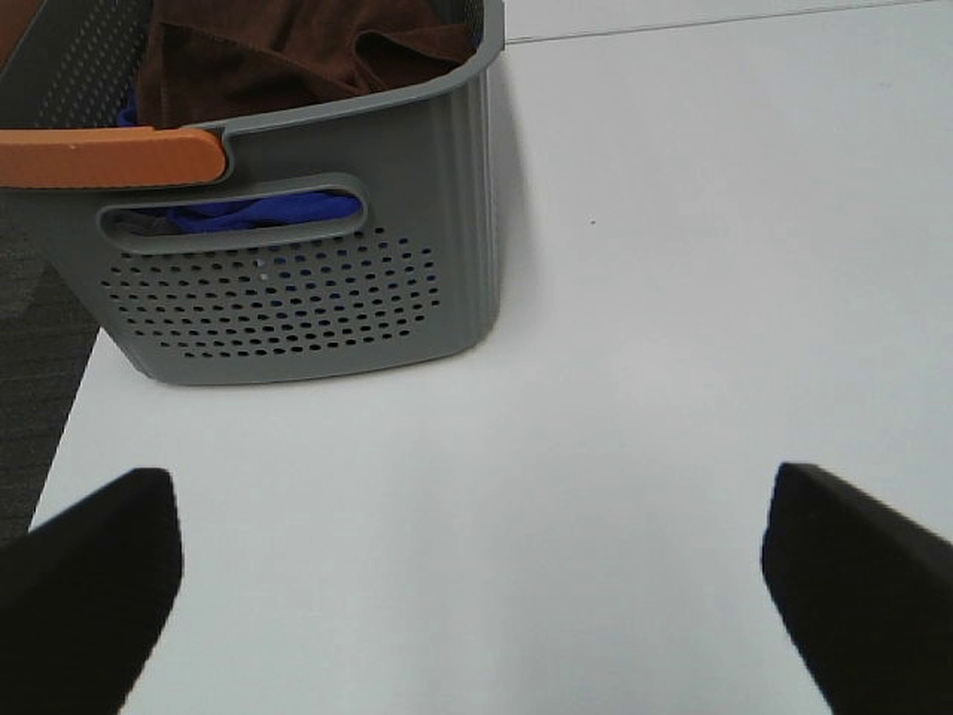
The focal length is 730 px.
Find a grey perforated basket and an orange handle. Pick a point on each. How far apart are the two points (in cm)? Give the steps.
Grey perforated basket: at (297, 297), depth ~ 38.1 cm
Orange handle: at (110, 152), depth ~ 29.5 cm
Gap across the image ~ 7.6 cm
Depth gap = 38.1 - 29.5 = 8.6 cm
Distance = sqrt(gap across the image**2 + depth gap**2) = sqrt(7.6**2 + 8.6**2) = 11.5 cm
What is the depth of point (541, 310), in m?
0.469
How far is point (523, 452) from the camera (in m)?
0.404
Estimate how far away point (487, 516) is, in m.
0.383
